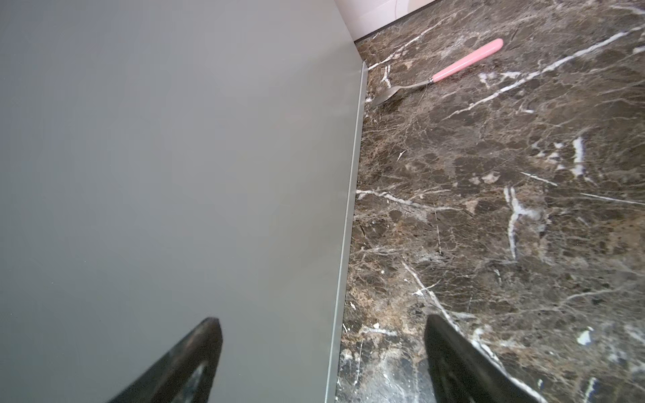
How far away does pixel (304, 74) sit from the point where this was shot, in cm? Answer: 25.8
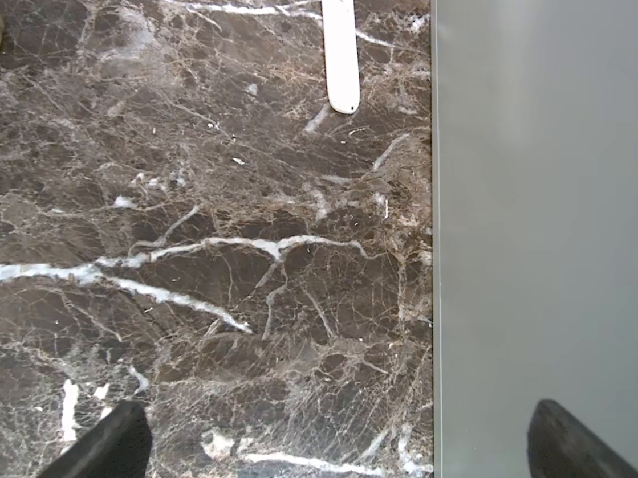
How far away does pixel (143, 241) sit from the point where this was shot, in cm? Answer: 22.3
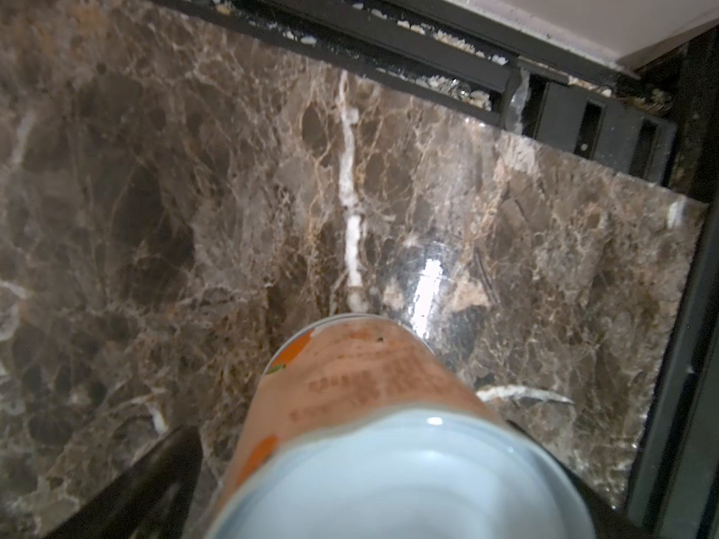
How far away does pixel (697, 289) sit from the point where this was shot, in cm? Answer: 13.3
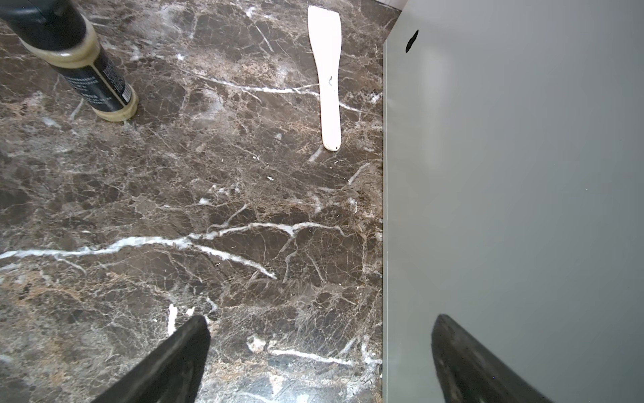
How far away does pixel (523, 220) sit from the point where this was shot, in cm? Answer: 12.5
